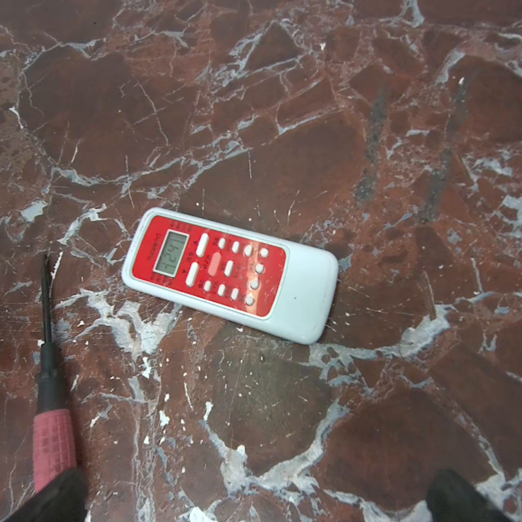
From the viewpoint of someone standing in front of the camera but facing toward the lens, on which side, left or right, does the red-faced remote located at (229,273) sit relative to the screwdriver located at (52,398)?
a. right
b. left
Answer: b. left
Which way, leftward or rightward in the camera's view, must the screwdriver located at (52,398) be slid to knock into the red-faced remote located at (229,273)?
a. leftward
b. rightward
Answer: b. rightward
